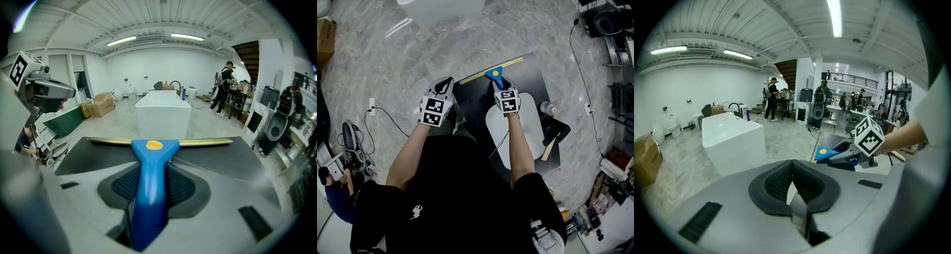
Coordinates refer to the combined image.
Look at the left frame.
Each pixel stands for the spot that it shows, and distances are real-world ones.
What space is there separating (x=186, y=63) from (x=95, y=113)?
4.44 m

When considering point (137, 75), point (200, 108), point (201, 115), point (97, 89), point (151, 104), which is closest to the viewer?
point (151, 104)

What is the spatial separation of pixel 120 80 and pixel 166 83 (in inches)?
98.43

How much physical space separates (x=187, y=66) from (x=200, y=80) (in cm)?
97.9

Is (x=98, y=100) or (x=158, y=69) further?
(x=158, y=69)

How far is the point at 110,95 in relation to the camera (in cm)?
231.3

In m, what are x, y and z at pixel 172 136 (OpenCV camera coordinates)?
(0.271, 0.155, 1.132)

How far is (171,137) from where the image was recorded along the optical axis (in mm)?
1143

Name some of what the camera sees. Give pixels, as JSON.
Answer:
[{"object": "squeegee", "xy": [149, 164]}]

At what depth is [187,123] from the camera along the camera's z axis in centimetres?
97.0

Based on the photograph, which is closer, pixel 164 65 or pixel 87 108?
pixel 87 108

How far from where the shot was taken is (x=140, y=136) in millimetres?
1236

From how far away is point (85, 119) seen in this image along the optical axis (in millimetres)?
2050

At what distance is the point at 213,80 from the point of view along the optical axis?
9.886 feet

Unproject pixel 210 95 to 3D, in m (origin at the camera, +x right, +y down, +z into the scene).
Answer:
(3.113, -1.754, 3.388)

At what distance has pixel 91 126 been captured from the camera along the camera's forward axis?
1.71 meters

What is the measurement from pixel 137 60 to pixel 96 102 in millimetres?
2801

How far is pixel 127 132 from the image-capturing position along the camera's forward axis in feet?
4.86
